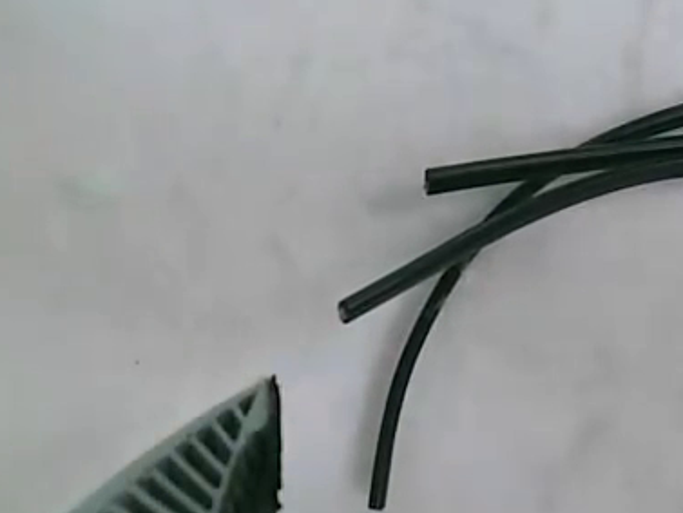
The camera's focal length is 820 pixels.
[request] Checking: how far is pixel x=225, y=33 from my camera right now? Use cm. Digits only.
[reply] 16.7
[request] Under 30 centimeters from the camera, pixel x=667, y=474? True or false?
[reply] True.
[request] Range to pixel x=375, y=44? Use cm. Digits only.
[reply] 16.6
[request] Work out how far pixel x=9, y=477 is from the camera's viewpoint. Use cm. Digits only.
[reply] 16.7
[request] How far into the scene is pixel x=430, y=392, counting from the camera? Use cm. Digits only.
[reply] 16.5
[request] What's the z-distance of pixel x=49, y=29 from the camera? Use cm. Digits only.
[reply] 16.8
